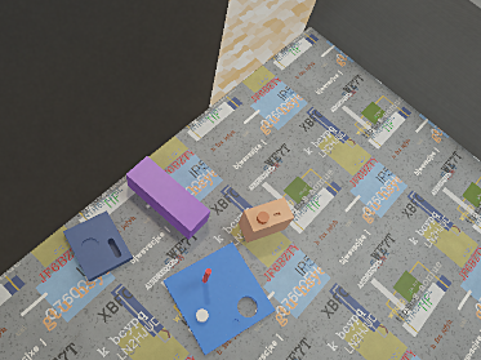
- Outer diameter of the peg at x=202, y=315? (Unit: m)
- About 0.019m
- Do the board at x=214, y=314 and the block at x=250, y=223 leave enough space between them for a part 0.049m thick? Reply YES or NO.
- NO
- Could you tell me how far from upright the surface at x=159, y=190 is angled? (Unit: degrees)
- About 90 degrees
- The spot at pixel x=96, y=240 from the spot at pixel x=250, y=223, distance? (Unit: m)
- About 0.254m
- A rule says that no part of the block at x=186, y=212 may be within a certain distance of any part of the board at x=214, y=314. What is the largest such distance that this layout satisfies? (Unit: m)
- About 0.041m
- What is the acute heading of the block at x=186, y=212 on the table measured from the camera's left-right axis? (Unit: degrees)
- About 40 degrees
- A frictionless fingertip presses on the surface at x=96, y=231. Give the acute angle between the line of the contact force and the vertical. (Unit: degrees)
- About 2 degrees
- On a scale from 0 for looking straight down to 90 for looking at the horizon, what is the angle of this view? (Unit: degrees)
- About 28 degrees
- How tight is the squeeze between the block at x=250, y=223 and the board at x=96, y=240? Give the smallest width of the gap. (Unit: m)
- About 0.191m
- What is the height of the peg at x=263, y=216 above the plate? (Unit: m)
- About 0.009m
